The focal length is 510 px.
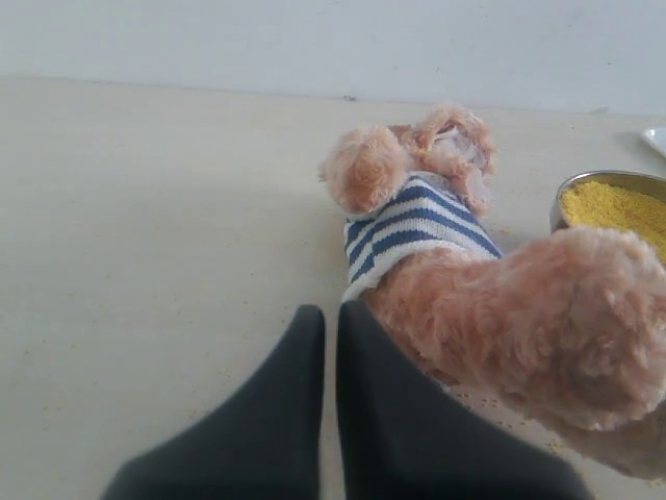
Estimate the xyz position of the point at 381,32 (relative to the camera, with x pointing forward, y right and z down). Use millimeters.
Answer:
(622, 61, -234)

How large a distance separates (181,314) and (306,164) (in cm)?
23.3

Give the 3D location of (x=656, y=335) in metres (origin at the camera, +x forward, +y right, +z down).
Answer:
(0.170, 0.107, 0.036)

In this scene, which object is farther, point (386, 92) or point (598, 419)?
point (386, 92)

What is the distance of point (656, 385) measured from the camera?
0.565ft

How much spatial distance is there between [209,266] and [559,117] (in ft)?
1.648

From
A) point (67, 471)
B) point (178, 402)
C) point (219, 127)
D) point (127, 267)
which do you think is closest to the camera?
point (67, 471)

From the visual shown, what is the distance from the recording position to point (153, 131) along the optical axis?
0.569 m

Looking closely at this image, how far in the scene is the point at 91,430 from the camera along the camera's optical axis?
0.281 m

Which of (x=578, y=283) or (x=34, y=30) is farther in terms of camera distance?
(x=34, y=30)

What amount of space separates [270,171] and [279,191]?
0.037 metres

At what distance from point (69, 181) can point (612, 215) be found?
46.7 centimetres

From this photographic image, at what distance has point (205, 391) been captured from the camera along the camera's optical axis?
0.305 m

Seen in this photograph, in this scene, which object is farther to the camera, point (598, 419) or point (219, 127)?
point (219, 127)

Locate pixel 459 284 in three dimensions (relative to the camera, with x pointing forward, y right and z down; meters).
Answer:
(0.226, 0.057, 0.026)

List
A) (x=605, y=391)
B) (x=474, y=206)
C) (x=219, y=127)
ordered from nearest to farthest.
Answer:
(x=605, y=391), (x=474, y=206), (x=219, y=127)

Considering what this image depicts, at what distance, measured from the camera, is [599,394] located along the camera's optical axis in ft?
0.595

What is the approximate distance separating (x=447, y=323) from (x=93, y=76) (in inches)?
24.62

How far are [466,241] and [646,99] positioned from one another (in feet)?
1.799

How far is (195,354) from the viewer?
0.326m

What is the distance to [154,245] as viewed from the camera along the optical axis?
41.1 cm

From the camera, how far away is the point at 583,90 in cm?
66.2

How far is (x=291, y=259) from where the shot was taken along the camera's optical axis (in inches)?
15.96
